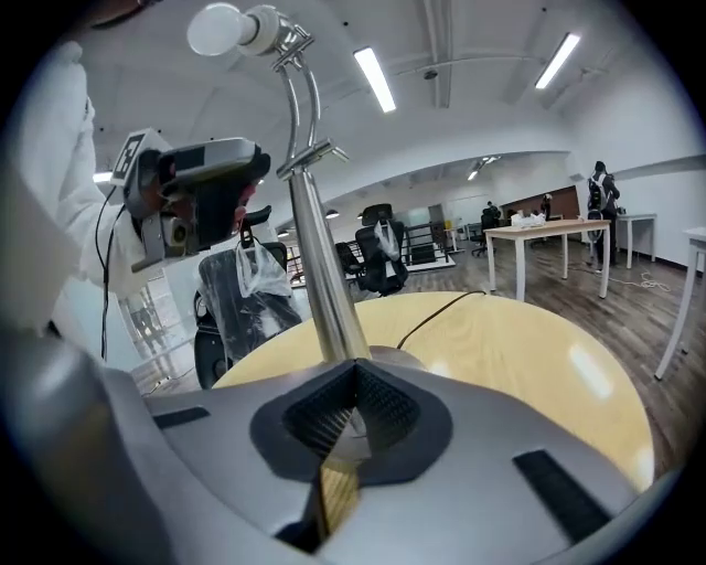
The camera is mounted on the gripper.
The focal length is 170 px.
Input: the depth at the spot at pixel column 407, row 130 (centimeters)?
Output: Somewhere near 279.2 cm.
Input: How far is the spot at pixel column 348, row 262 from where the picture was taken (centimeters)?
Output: Estimated at 371.9 cm.
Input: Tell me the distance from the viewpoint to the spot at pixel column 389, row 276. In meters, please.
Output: I'd estimate 1.657 m.
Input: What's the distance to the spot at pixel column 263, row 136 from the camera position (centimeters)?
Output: Roughly 273.2 cm.
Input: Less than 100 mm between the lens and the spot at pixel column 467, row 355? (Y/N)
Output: N
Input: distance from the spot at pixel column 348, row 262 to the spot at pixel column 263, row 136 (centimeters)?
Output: ~350.5 cm
